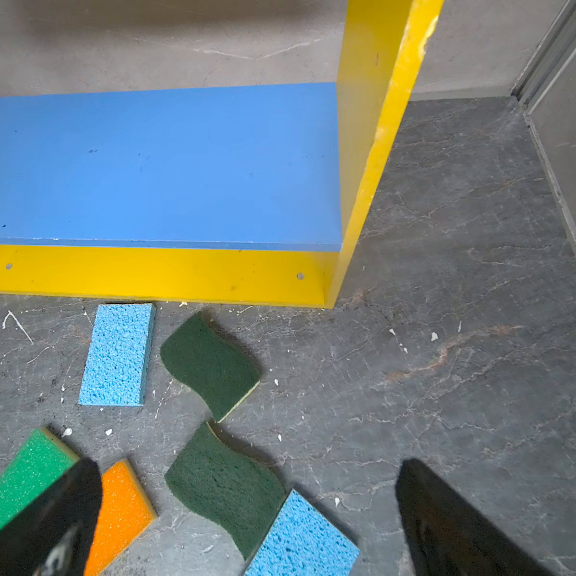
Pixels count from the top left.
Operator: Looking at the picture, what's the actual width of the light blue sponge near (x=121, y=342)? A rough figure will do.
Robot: Looks like 8 cm.
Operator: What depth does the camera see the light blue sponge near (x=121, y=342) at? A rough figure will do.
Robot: Roughly 41 cm from the viewpoint.
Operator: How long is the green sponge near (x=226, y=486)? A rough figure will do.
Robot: I'd say 11 cm.
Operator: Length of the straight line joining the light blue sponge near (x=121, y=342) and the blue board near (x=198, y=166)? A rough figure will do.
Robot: ~23 cm
